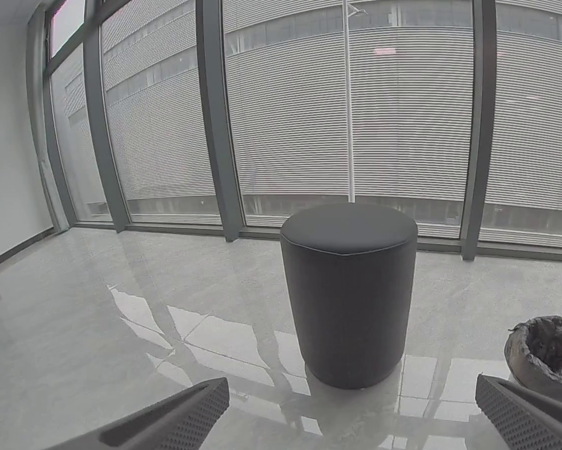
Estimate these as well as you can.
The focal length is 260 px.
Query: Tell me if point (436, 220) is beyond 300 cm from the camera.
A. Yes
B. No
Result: B
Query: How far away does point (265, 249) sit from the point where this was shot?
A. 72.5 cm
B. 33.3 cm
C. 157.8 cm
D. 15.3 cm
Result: C
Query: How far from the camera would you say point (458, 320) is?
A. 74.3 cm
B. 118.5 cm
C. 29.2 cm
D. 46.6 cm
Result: A
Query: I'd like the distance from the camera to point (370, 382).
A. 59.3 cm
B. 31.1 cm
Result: A
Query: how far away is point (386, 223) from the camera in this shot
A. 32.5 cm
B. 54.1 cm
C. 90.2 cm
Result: B
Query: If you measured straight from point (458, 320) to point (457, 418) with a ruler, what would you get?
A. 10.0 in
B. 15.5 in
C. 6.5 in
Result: B
